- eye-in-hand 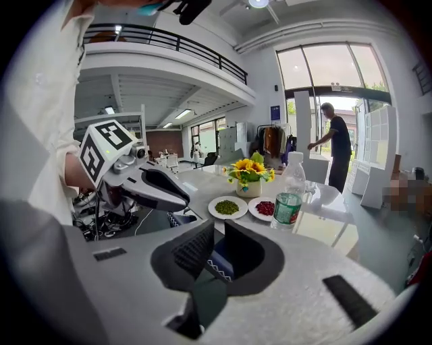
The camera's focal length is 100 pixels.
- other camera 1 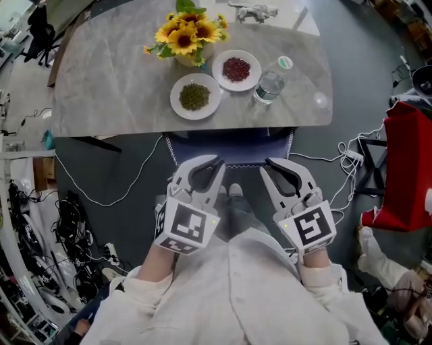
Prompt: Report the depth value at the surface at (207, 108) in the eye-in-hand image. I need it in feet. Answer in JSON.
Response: {"answer_ft": 14.0}

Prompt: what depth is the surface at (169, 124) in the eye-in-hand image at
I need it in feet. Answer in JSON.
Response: {"answer_ft": 16.1}

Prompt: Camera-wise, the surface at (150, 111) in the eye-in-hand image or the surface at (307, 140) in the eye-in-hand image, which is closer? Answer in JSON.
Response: {"answer": "surface at (307, 140) in the eye-in-hand image"}

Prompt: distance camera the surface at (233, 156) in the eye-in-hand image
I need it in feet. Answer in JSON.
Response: {"answer_ft": 11.9}

